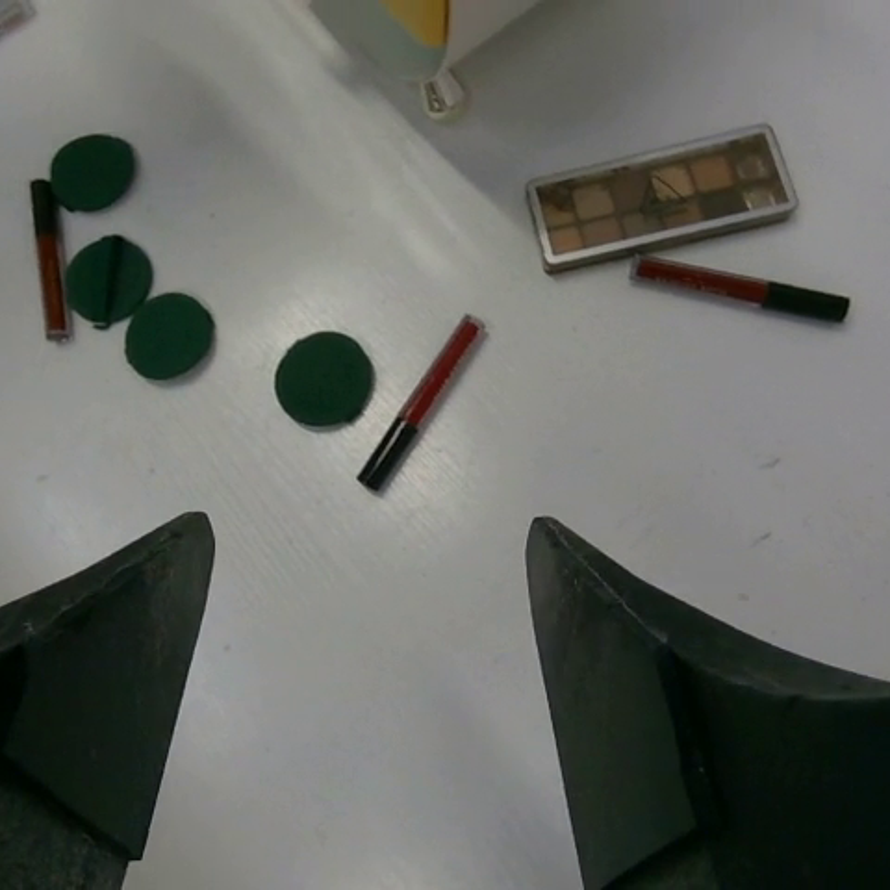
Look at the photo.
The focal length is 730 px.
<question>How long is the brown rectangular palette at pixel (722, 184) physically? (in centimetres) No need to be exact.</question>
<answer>about 13 cm</answer>
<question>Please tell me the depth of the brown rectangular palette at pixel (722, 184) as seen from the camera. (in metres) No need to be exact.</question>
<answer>about 0.38 m</answer>
